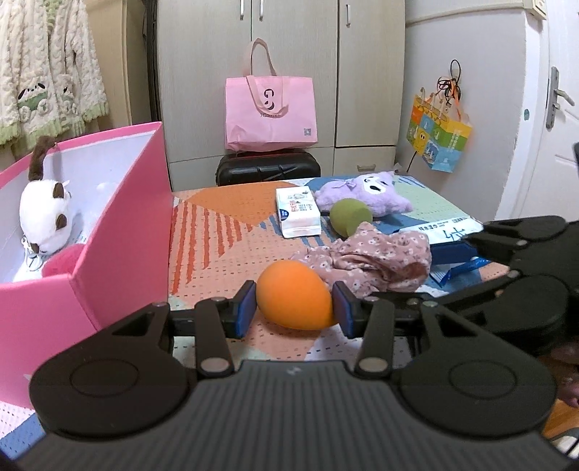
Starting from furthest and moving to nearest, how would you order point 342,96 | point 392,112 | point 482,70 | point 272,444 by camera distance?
point 392,112 > point 342,96 > point 482,70 > point 272,444

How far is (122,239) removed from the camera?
0.11 metres

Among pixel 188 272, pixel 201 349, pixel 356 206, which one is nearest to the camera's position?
pixel 201 349

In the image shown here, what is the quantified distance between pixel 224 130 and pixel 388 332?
39.73 inches

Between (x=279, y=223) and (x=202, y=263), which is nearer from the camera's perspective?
(x=202, y=263)

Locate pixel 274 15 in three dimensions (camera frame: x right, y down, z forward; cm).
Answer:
(-6.6, -77.4, 78.3)

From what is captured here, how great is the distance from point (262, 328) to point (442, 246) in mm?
153

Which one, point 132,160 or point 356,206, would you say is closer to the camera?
point 356,206

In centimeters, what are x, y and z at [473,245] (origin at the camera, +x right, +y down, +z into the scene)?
(14.1, 1.7, 17.6)

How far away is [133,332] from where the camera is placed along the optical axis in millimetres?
74

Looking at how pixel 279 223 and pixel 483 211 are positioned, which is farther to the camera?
pixel 483 211

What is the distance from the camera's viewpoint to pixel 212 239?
268mm

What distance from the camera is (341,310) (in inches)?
4.77

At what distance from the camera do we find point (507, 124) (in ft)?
1.92

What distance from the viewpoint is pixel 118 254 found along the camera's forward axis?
0.328ft

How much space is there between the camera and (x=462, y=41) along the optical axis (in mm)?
664

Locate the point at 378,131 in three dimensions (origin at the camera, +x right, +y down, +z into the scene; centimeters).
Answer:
(39.8, -42.3, 115.4)

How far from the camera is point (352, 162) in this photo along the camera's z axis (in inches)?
47.19

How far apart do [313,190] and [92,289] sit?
326 millimetres

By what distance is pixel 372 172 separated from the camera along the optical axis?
4.129ft

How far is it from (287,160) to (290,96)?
234 millimetres

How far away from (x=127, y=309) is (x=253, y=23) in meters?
1.03

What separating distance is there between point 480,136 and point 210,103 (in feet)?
3.15
